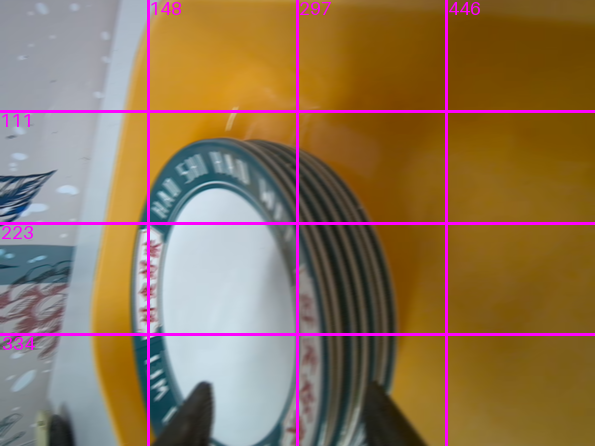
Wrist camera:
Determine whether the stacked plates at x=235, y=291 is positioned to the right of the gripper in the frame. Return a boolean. false
